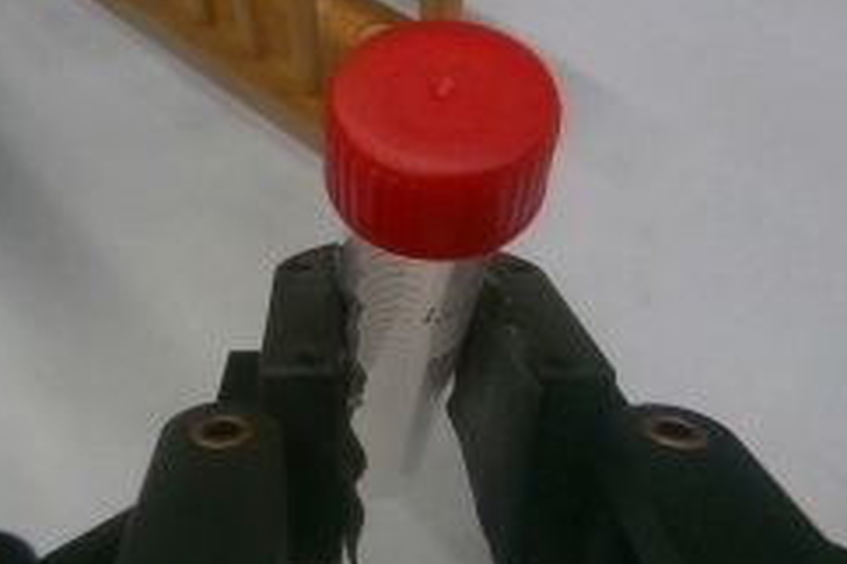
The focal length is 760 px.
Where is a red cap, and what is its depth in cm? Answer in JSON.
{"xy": [439, 96], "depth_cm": 6.0}
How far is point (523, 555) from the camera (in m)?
0.08
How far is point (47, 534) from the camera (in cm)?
20.4
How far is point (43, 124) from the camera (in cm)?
29.5
